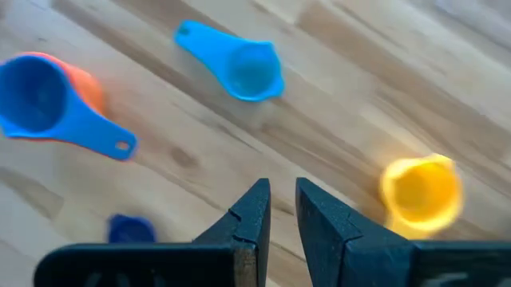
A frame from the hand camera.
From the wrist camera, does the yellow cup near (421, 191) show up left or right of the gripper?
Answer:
Right, no doubt.
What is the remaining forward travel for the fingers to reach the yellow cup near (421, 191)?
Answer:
0.165 metres ahead.
